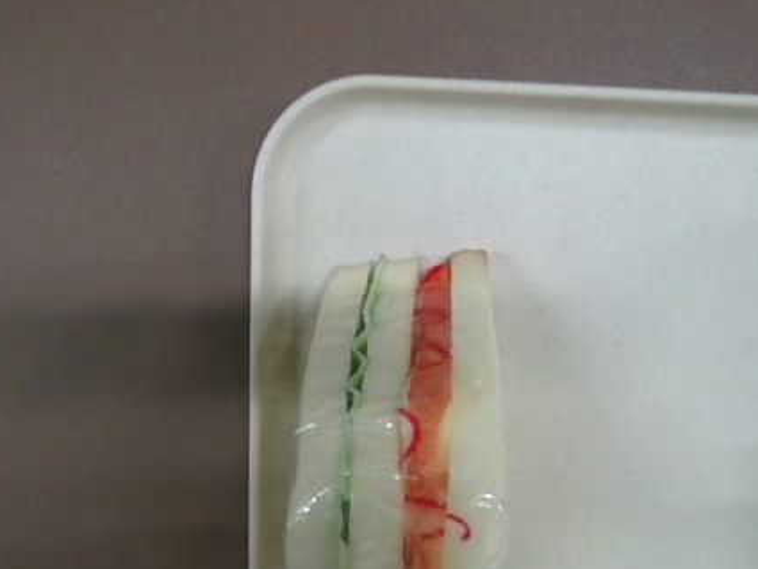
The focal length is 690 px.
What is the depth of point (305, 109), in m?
0.20
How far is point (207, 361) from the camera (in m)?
0.22
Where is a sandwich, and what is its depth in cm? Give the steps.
Location: (402, 480)
Edge pixels: (289, 503), (503, 513)
Size in pixels = √((503 − 289)² + (513 − 503)²) = 214 px
Physical size ≈ 4.4 cm
Distance from the camera = focal length × physical size ÷ size in pixels = 690 × 4.4 ÷ 214 = 14.2 cm
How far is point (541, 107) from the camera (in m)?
0.21
